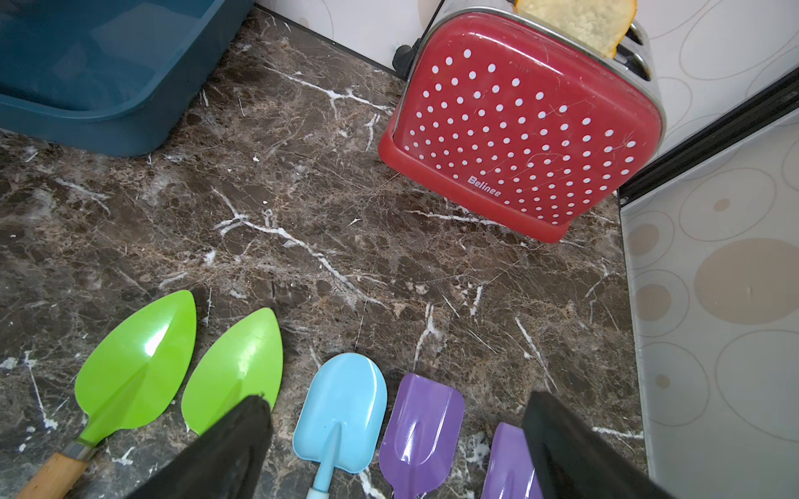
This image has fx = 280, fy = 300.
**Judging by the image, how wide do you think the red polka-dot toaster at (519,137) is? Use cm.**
I'd estimate 23.8cm.

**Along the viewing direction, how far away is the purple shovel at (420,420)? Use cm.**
The camera is 25.9cm from the purple shovel at (420,420).

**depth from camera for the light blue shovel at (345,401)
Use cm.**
The depth is 25.5cm.

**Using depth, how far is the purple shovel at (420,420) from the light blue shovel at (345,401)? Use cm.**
Close to 7.2cm.

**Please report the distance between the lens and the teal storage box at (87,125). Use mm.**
Roughly 236mm.

